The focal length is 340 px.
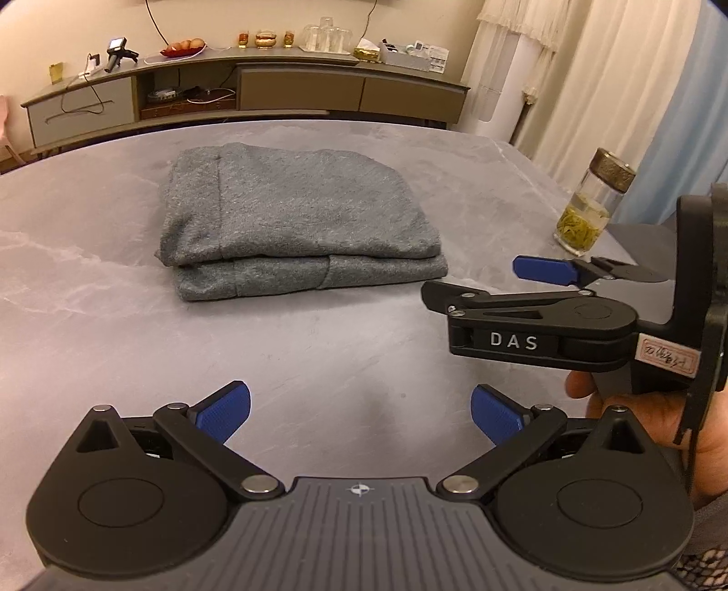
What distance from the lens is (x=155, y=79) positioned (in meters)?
1.20

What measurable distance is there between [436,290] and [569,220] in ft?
1.11

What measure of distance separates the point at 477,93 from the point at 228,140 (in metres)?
1.79

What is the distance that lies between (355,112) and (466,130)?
0.70 meters

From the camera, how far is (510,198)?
1.619ft

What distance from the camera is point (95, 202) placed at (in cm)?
31.9

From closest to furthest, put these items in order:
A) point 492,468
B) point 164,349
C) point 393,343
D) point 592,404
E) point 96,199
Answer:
point 492,468 < point 592,404 < point 164,349 < point 393,343 < point 96,199

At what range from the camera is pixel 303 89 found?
4.433 feet

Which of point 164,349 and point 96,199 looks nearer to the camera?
point 164,349

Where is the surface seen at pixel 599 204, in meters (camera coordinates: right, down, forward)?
(0.334, -0.145, 0.374)

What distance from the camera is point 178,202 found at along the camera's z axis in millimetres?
241

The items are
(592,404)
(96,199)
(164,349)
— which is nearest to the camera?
(592,404)

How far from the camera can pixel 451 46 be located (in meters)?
1.66

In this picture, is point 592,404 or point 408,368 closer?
point 592,404

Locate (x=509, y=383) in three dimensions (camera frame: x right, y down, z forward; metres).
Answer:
(0.125, 0.063, 0.261)

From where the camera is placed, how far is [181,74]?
4.082ft

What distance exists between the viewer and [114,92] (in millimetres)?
984

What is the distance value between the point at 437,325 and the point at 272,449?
17.1 centimetres

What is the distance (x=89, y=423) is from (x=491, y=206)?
0.51 metres

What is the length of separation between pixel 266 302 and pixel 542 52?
2.22 m

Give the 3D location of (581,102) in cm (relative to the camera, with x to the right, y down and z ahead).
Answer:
(130.0, -121.6, 141.5)

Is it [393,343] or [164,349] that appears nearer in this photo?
[164,349]

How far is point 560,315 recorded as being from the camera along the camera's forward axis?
134 mm
